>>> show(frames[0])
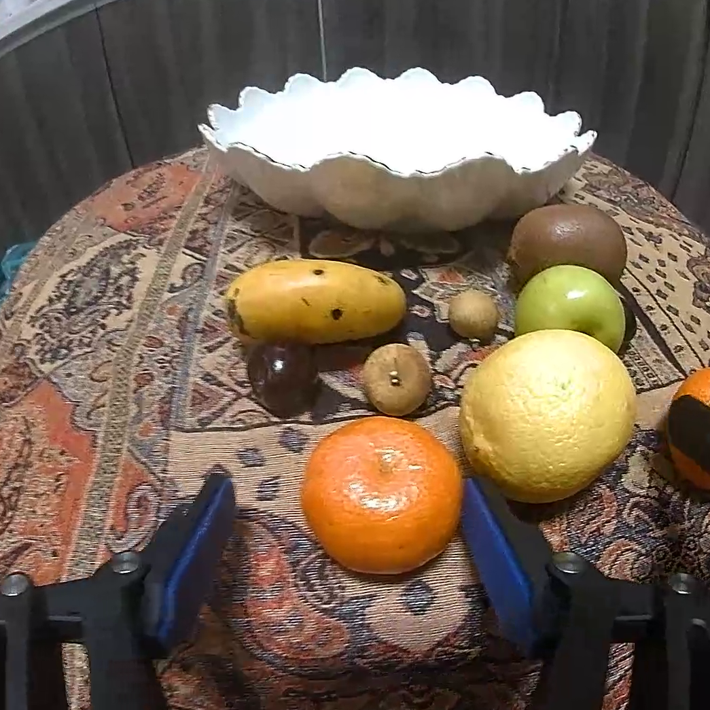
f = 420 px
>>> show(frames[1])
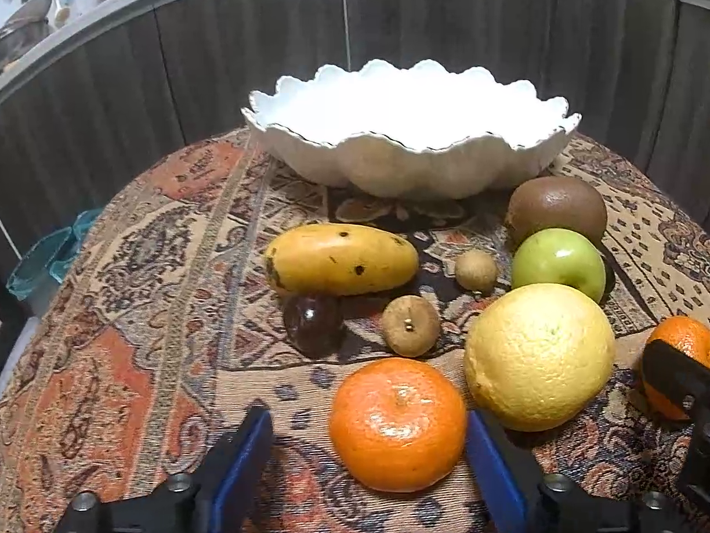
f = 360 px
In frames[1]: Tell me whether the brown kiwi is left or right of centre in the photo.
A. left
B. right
B. right
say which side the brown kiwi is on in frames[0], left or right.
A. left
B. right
B. right
